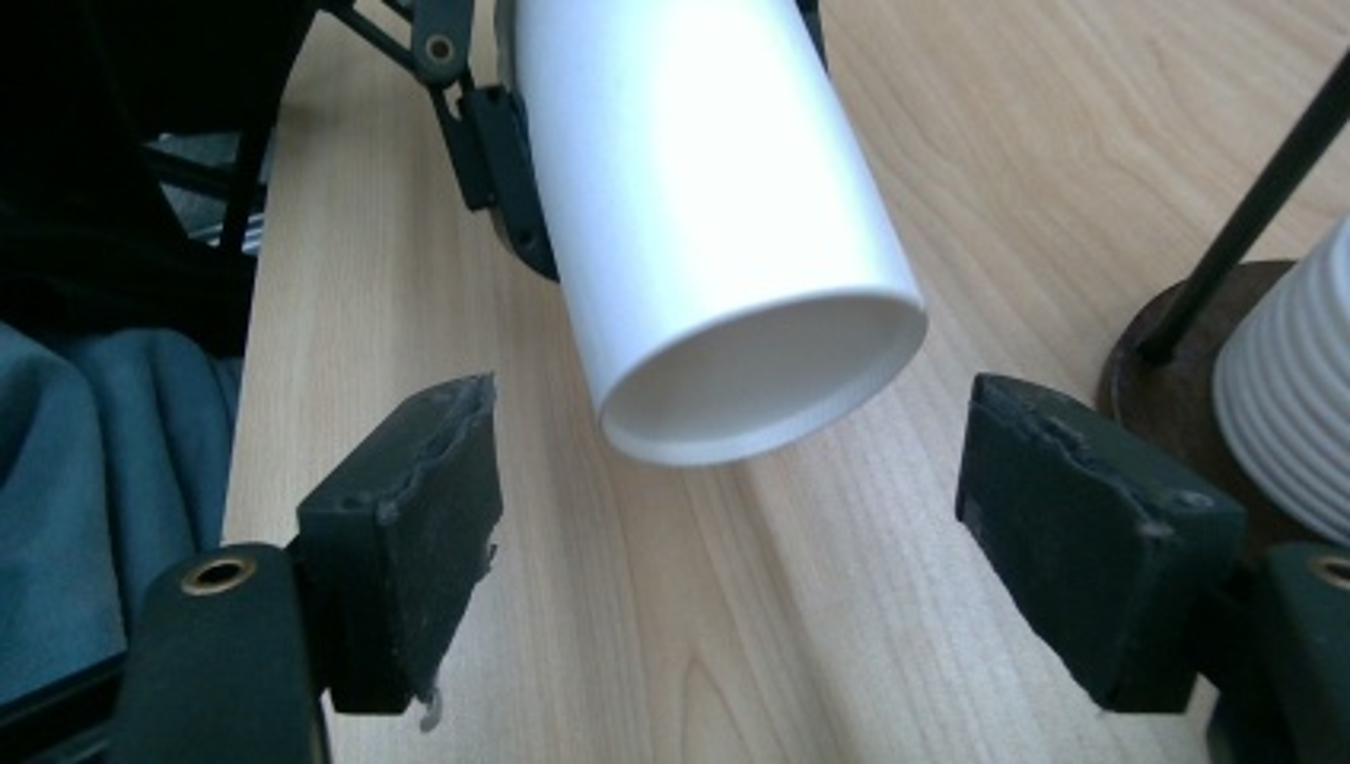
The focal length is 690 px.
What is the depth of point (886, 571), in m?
0.171
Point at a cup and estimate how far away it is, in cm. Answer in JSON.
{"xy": [717, 208], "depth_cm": 10.2}
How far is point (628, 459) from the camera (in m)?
0.196
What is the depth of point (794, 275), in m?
0.098
